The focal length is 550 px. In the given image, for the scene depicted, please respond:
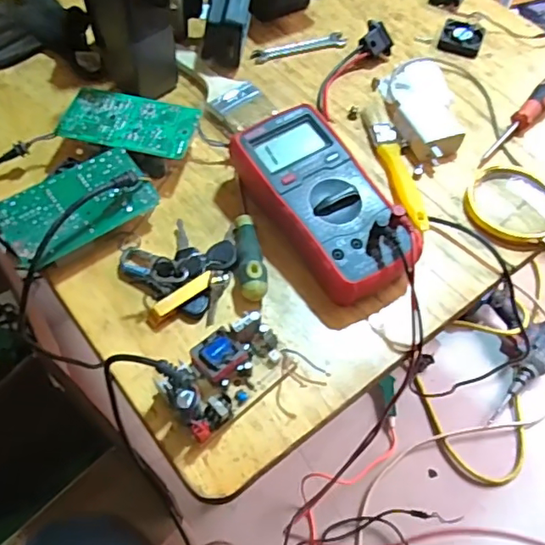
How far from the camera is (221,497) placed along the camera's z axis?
375 mm

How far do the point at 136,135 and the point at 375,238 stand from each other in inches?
9.46

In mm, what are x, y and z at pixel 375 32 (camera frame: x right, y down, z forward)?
(116, -271, 618)

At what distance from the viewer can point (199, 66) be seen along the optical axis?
0.599m

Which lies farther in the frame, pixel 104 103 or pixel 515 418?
pixel 515 418

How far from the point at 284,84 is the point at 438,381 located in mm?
639

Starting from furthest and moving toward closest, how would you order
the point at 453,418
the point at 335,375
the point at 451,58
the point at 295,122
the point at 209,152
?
the point at 453,418, the point at 451,58, the point at 209,152, the point at 295,122, the point at 335,375

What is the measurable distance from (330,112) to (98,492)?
1.560 ft

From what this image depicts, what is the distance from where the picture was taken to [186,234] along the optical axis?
0.485 meters

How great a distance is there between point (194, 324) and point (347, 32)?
428 mm

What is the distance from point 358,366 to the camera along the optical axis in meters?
0.433

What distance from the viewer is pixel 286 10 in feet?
2.141

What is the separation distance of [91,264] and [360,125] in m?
0.308

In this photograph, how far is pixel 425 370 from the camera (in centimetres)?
101.6

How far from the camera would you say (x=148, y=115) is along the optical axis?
1.712 ft

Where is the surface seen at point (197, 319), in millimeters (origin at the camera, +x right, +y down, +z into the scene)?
(-61, 38, 447)

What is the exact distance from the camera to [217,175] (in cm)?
53.1

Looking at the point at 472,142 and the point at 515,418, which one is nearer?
the point at 472,142

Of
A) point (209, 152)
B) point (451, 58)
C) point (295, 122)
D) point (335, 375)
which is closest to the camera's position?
point (335, 375)

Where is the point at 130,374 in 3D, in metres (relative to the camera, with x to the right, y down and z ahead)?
(-0.109, 0.078, 0.418)

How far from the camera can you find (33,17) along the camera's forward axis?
0.605 m

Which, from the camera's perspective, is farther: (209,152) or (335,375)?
(209,152)

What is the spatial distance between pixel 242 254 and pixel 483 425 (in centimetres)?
68.8
